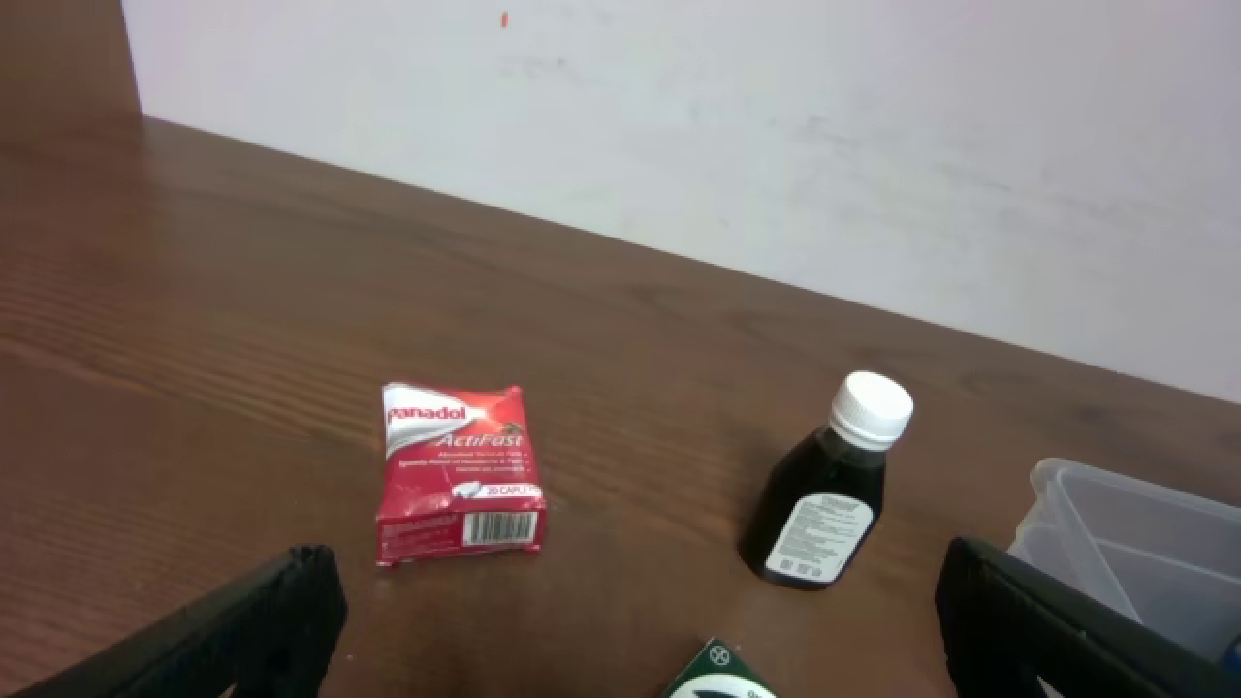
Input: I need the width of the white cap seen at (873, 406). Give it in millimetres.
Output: 30
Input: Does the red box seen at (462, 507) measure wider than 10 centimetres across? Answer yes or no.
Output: No.
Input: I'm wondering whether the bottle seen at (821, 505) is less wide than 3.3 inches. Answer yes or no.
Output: Yes.
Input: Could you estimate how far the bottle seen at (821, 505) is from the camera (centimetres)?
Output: 27.7
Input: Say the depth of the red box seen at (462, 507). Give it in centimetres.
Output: 26.5
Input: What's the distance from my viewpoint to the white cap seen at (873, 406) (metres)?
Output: 0.255
